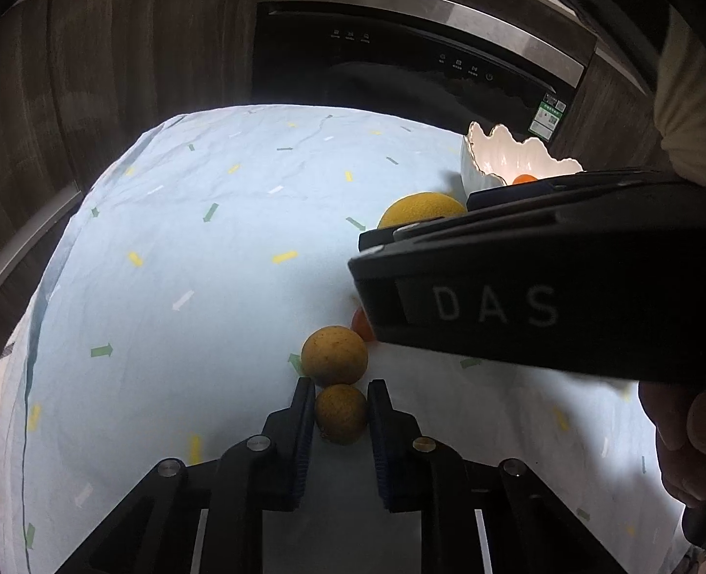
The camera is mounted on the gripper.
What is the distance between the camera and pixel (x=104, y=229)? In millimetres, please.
Its depth is about 148 mm.

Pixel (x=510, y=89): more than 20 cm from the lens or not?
yes

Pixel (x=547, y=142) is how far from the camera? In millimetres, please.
Roughly 406 mm from the viewpoint.

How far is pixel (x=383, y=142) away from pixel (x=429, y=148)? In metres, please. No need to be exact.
Just about 0.06 m.

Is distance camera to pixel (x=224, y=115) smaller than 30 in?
yes

